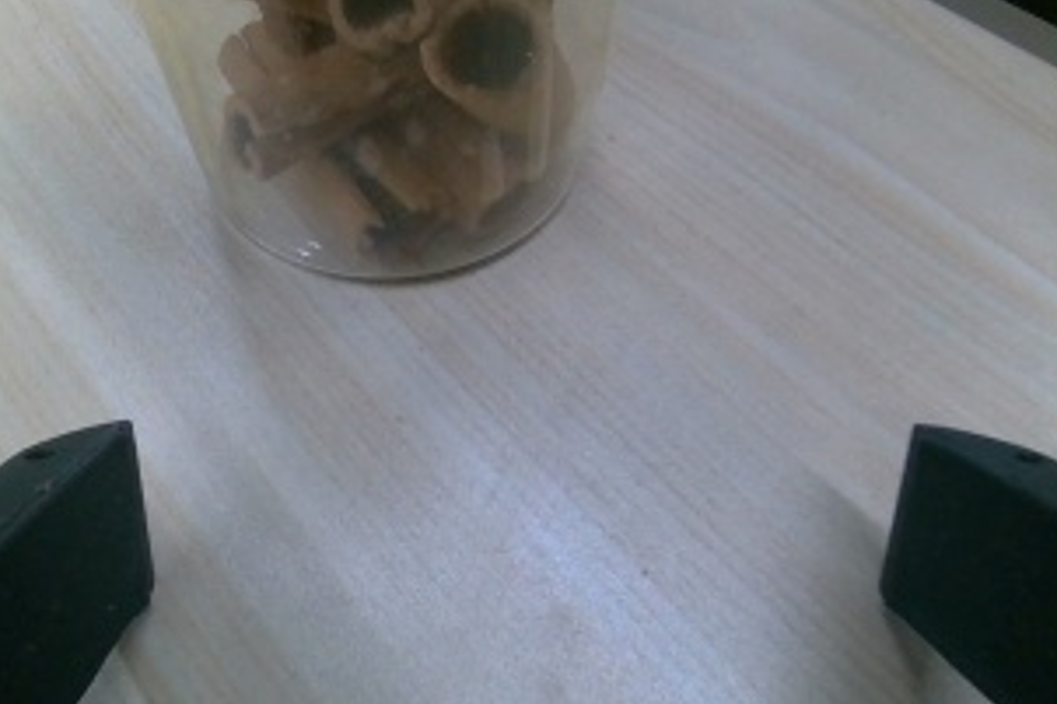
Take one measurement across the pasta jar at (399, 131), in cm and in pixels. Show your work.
True size ≈ 5.9 cm
Endpoints: (187, 131), (586, 131)
Size in pixels = 586 − 187 = 399 px
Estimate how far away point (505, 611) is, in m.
0.095
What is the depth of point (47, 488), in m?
0.066
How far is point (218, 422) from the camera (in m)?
0.107
